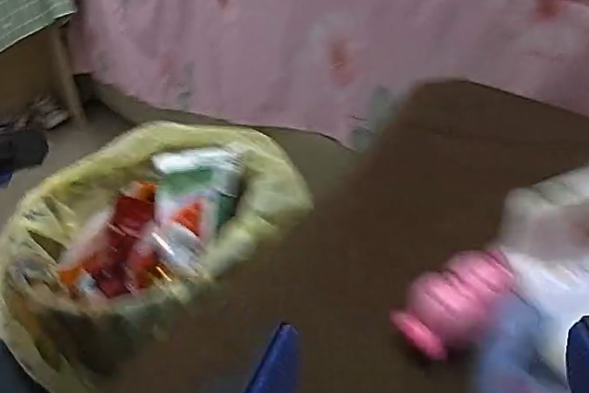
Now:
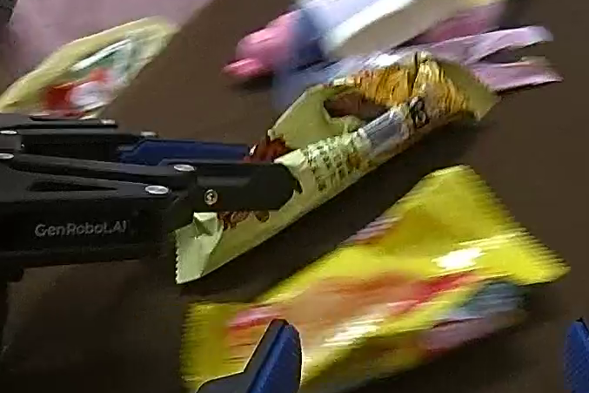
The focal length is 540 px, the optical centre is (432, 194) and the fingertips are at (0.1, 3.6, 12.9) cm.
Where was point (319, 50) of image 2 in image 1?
[535, 349]
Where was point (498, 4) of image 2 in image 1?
out of view
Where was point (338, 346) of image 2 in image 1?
out of view
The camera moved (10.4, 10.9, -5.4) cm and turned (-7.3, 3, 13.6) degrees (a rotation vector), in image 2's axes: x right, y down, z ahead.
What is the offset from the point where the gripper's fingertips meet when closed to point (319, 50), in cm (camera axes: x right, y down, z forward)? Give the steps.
In image 1: (535, 349)
Lens distortion: small
With the camera's turn undone = (535, 349) rotated by (7.3, -3, -13.6) degrees = (528, 252)
Parallax in x = 528 - 319 = 209 px
Pixels from centre = 528 - 432 = 96 px
Depth = (focal length · move right - pixels from centre · move ahead) / parallax = (540 · 10.4 - 96 · (-5.4)) / 209 = (5616 - (-518.4)) / 209 = 6134.4 / 209 = 29.4 cm
Right of the camera ≈ -6.4 cm
Down from the camera ≈ -8.2 cm
From the fingertips = (right, down, depth) - fingertips = (-6.4, -8.2, 29.4) - (0.1, 3.6, 12.9) = (-6.5, -11.8, 16.5) cm
Between the fingers? no
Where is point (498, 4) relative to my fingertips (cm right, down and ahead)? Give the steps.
In image 1: out of view, so can't triangulate
Depth ≈ 31.9 cm
Right of the camera ≈ 4.1 cm
Down from the camera ≈ -11.8 cm
From the fingertips = (right, down, depth) - fingertips = (4.1, -11.8, 31.9) - (0.1, 3.6, 12.9) = (4.0, -15.4, 19.0) cm
Between the fingers? no
